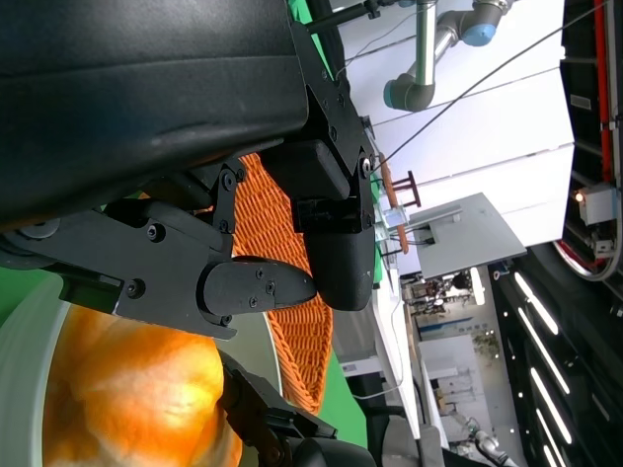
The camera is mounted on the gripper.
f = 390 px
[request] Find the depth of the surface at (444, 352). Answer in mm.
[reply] It's 5203 mm away.
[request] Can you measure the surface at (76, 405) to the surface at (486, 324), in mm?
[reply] approx 5615 mm
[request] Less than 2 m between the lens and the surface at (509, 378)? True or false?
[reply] false
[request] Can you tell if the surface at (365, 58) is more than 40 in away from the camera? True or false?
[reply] true
